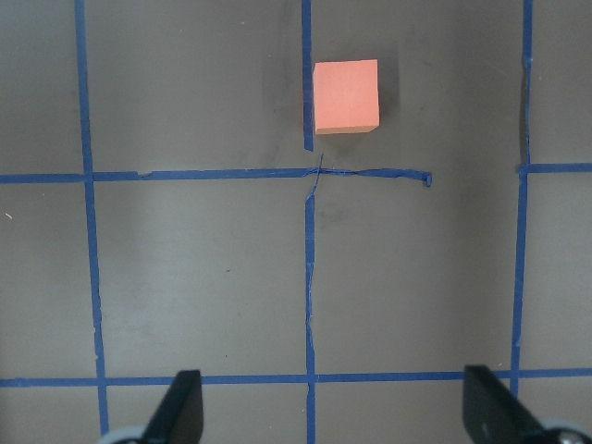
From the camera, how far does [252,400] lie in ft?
1.642

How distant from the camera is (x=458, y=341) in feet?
1.619

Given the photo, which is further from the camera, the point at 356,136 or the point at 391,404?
the point at 391,404

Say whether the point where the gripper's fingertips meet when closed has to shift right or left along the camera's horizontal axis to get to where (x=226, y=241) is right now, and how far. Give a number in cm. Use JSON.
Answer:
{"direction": "left", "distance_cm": 9.2}

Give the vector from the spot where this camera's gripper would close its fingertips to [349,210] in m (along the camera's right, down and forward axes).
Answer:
(0.045, -0.072, 0.317)

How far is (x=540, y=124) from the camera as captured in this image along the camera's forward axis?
1.532 ft

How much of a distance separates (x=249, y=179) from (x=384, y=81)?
18.0 cm

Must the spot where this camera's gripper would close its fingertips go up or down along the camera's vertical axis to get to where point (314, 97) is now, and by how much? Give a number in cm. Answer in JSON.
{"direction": "up", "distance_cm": 18.1}

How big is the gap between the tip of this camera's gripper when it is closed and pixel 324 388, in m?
0.365

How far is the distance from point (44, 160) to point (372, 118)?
0.355 metres

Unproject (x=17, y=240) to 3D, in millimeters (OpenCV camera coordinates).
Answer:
(-314, 18, 480)

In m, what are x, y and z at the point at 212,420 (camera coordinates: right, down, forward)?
(-0.100, 0.231, 0.503)

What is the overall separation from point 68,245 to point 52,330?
10.2 centimetres

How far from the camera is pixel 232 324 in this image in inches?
19.32

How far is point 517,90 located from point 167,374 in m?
0.503

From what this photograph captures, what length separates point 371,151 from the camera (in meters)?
0.470

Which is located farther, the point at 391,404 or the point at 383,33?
the point at 391,404

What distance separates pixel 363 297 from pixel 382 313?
0.028 m

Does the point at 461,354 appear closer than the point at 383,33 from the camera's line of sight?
No

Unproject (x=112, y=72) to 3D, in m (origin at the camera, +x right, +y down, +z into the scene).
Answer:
(-0.198, -0.162, 0.461)

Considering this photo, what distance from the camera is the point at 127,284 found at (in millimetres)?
485

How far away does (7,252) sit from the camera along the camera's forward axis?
481 mm

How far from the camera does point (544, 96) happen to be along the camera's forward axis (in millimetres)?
464

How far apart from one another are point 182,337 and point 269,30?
1.155 ft

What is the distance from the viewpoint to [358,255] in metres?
0.482
